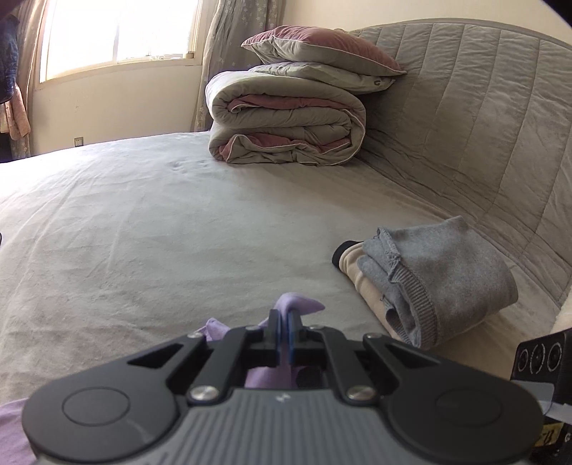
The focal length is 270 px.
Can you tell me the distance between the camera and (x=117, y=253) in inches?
13.15

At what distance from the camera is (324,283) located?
13.30 inches

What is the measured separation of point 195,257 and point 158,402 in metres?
0.313

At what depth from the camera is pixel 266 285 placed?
323 mm

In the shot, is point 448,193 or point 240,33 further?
point 240,33

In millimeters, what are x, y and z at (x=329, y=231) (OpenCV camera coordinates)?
(80, -34, 449)

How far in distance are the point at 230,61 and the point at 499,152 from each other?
197.4 cm

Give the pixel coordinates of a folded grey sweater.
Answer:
[439, 275]

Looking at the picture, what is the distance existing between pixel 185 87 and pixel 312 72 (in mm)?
1593

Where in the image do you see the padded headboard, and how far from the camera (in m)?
[482,118], 0.493 m

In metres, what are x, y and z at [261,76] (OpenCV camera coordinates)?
(-0.058, -0.493, 0.632)

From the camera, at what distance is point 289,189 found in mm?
595

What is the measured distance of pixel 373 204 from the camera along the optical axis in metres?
0.575

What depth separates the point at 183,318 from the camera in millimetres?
264

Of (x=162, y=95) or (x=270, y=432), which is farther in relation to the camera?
(x=162, y=95)

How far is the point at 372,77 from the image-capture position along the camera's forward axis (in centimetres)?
74.6

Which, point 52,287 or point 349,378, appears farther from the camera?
point 52,287

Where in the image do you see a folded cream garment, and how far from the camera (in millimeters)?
(361, 275), 311 millimeters

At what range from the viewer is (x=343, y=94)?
71.5cm

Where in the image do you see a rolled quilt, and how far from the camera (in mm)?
(286,121), 714 mm

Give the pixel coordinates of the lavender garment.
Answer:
[296,304]

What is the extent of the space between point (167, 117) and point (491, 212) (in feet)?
7.146

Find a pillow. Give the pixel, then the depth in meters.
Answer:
(321, 48), 0.599 meters
